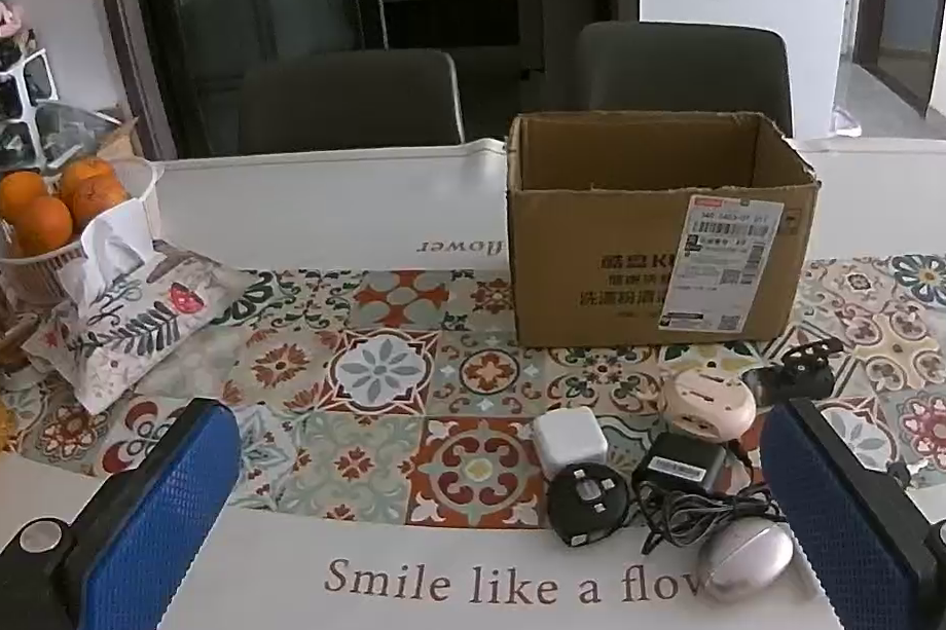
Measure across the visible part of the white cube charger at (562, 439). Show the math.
Actual size ≈ 4.7 cm
Edge pixels: (536, 448), (601, 428)
Apparent size = √((601 - 536)² + (448 - 428)²) = 68 px
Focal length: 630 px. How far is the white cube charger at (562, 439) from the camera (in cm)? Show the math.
Distance from the camera = focal length · actual size / apparent size = 630 · 4.7 / 68 = 43.5 cm
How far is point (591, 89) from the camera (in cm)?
102.5
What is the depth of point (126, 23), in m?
1.660
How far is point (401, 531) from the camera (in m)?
0.387
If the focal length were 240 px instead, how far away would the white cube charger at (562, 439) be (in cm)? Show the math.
Distance from the camera = focal length · actual size / apparent size = 240 · 4.7 / 68 = 16.6 cm
